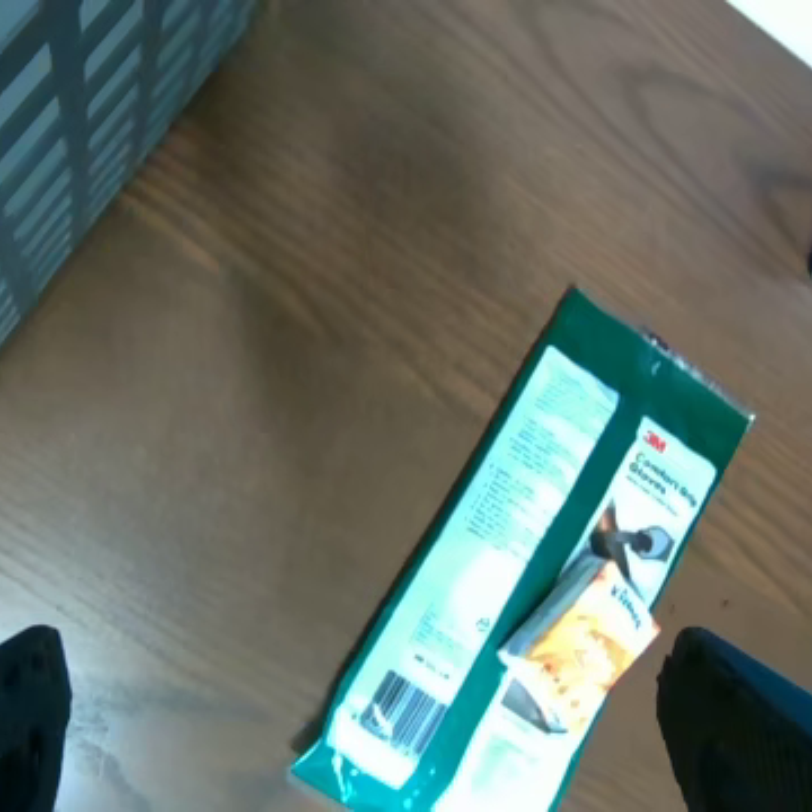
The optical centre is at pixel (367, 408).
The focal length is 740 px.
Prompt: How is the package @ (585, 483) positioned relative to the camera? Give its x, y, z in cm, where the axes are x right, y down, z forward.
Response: 11.9, 4.2, 40.4

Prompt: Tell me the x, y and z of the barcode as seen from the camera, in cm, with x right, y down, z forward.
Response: 1.5, 15.4, 36.0

